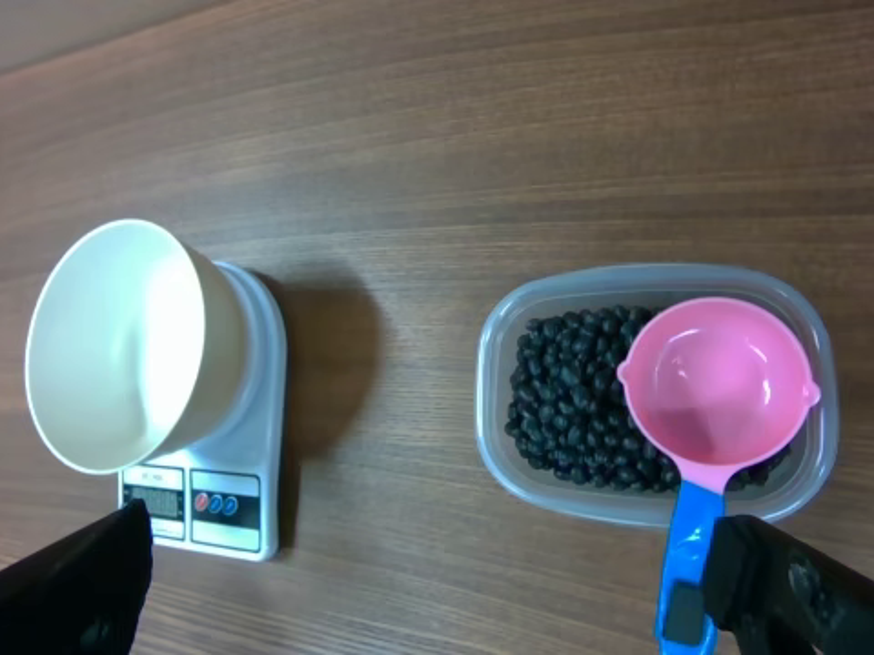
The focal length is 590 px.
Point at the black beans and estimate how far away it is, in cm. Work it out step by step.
Location: (563, 410)
Edge pixels: (571, 311), (596, 486)
Apparent span = sqrt((596 - 571)**2 + (486 - 311)**2) = 177 px
Physical span ~ 9.1 cm
Distance from the camera = focal length * physical span / apparent span = 590 * 9.1 / 177 = 30.3 cm
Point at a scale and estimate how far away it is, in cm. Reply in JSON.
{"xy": [235, 501], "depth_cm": 42.4}
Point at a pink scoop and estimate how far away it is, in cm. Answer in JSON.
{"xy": [718, 381], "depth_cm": 26.6}
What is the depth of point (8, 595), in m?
0.065
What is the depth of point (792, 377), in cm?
24.3
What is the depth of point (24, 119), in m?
0.636
